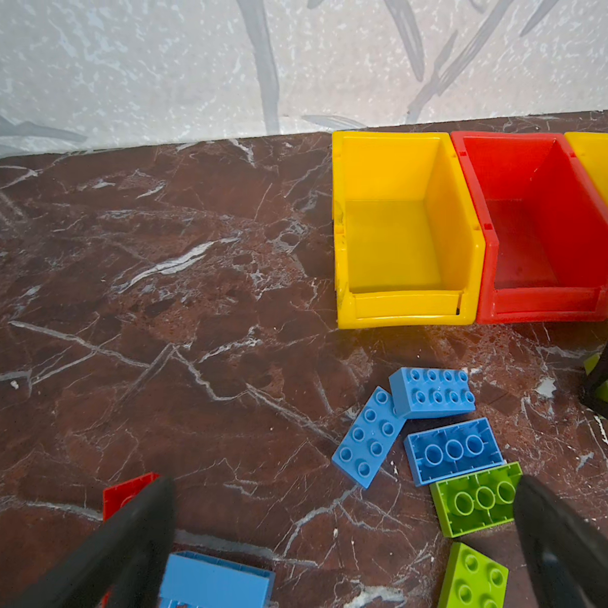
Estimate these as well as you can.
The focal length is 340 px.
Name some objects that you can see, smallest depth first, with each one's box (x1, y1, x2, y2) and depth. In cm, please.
1. blue toy brick: [160, 552, 275, 608], 20.0 cm
2. blue toy brick: [390, 367, 475, 419], 24.8 cm
3. blue toy brick: [405, 418, 505, 486], 25.1 cm
4. blue toy brick: [332, 387, 404, 488], 25.4 cm
5. yellow plastic bin: [332, 132, 485, 329], 37.3 cm

